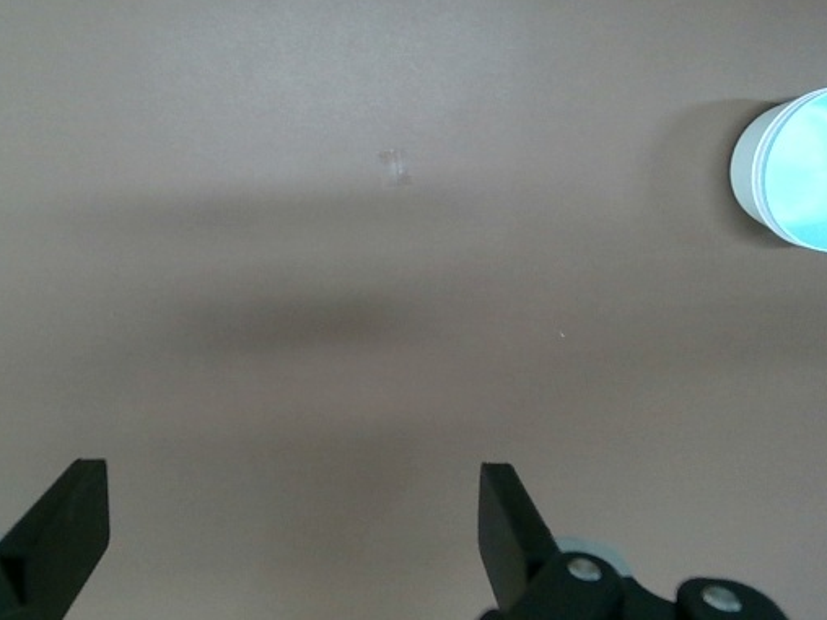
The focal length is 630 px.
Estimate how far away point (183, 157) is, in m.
0.50
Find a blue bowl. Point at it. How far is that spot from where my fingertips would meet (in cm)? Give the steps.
Where the fingertips would meet: at (295, 474), depth ≈ 16.4 cm
Blue bowl: at (806, 170), depth ≈ 49.6 cm
Forward = object depth - fingertip depth = 49.6 - 16.4 = 33.2 cm
Right of the fingertips ≈ 38.4 cm
Down from the fingertips ≈ -11.5 cm
Distance = √(forward² + right² + down²) = √(33.2² + 38.4² + (-11.5)²) = 52.0 cm
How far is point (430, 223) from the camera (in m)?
0.51
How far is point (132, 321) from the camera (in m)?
0.52
